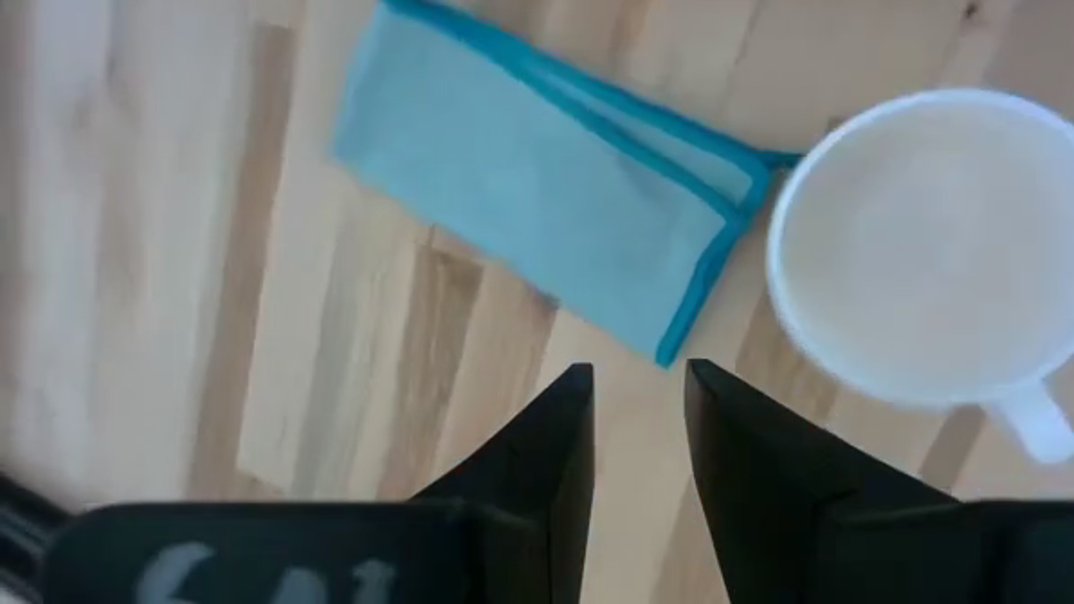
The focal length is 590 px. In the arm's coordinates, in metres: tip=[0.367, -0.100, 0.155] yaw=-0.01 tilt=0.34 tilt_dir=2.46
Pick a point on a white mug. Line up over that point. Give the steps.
White mug: at (946, 255)
Where the gripper would land: (699, 283)
Error right in the picture ~ 0.097 m
Error up in the picture ~ 0.013 m
Picture right, in the arm's axes = (cos(yaw), sin(yaw)) = (cos(-0.01), sin(-0.01)) = (1.000, -0.010)
Picture up, in the arm's axes = (-sin(yaw), cos(yaw)) = (0.010, 1.000)
Move = error right * picture right + error up * picture up = 0.097 * (1.000, -0.010) + 0.013 * (0.010, 1.000) = (0.097, 0.012) m
Goal = tip + move = (0.367, -0.100) + (0.097, 0.012) = (0.464, -0.088) m
Distance to move = sqrt(0.097**2 + 0.012**2) = 0.098 m
Lined up before moving (within 0.02 m)? 0.098 >= 0.02, so no
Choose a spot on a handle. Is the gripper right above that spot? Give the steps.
Handle: at (1028, 411)
Where the gripper would land: (699, 283)
Error right in the picture ~ 0.132 m
Error up in the picture ~ -0.050 m
Picture right, in the arm's axes = (cos(yaw), sin(yaw)) = (cos(-0.01), sin(-0.01)) = (1.000, -0.010)
Picture up, in the arm's axes = (-sin(yaw), cos(yaw)) = (0.010, 1.000)
Move = error right * picture right + error up * picture up = 0.132 * (1.000, -0.010) + (-0.050) * (0.010, 1.000) = (0.132, -0.051) m
Goal = tip + move = (0.367, -0.100) + (0.132, -0.051) = (0.499, -0.151) m
Distance to move = sqrt(0.132**2 + (-0.051)**2) = 0.142 m
Lined up (within 0.02 m)? 0.142 >= 0.02, so no
